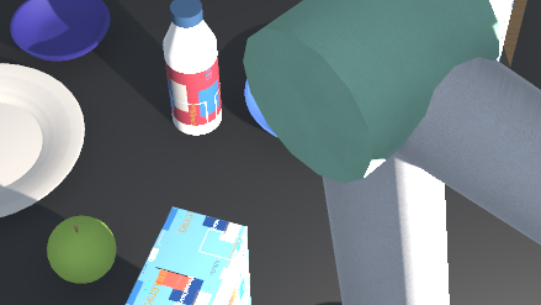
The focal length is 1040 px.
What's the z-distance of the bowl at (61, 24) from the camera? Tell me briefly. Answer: Depth: 46.4 inches.
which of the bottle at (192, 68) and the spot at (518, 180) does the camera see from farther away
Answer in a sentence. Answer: The bottle at (192, 68) is farther.
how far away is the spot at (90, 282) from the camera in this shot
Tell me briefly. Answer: 37.5 inches or so.
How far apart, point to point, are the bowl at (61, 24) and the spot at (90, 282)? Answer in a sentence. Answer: It's about 14.0 inches.
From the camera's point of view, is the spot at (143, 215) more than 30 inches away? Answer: yes
